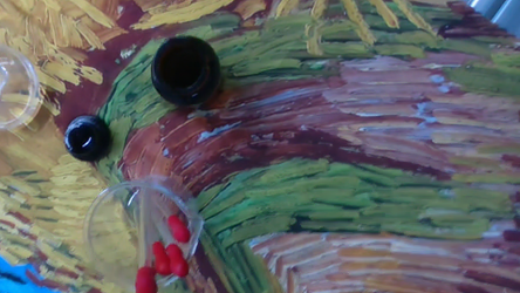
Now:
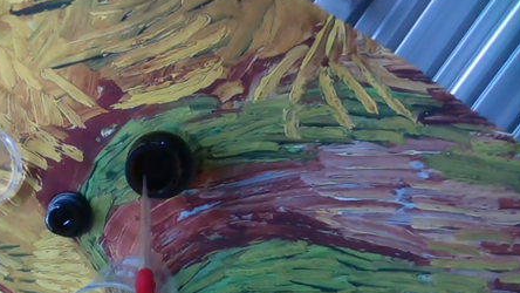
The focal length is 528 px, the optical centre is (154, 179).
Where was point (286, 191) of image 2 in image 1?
[308, 109]
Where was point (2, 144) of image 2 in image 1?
[21, 65]
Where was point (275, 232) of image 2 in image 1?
[297, 151]
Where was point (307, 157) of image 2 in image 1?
[329, 73]
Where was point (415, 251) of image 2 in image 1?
[436, 166]
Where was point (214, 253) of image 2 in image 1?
[235, 174]
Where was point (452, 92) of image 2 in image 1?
[472, 4]
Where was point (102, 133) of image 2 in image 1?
[121, 54]
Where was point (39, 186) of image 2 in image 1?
[57, 111]
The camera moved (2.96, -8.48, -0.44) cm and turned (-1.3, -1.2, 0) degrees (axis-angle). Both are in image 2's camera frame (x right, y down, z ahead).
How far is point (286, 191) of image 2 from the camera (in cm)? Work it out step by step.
In image 1: (308, 109)
Lens distortion: small
Without the rotation = (308, 109) rotated by (1.3, 1.2, 0) degrees = (321, 96)
Disparity in y = 96 - 191 = -95 px
Pixels from centre = 96 - 179 = -83 px
Depth = (focal length * move down - pixels from centre * move ahead) / disparity = (528 * (-8.48) - (-83) * (-0.44)) / (-95) = (-4477.44 - 36.52) / (-95) = -4513.96 / (-95) = 47.5 cm
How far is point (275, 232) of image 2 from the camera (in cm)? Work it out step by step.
In image 1: (297, 151)
Lens distortion: small
Without the rotation = (297, 151) rotated by (1.3, 1.2, 0) degrees = (309, 139)
Disparity in y = 139 - 232 = -93 px
Pixels from centre = 139 - 179 = -40 px
Depth = (focal length * move down - pixels from centre * move ahead) / disparity = (528 * (-8.48) - (-40) * (-0.44)) / (-93) = (-4477.44 - 17.6) / (-93) = -4495.04 / (-93) = 48.3 cm
